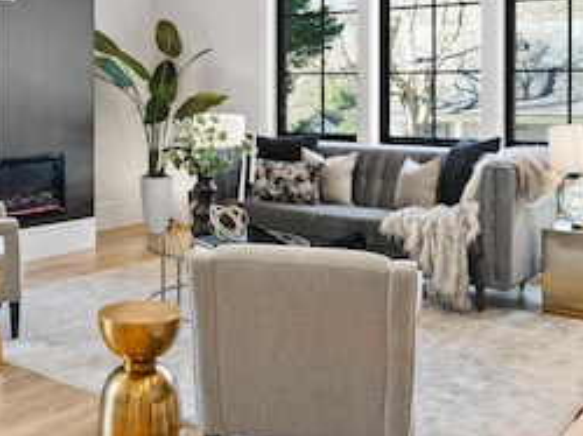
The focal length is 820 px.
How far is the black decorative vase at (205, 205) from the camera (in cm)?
453.9
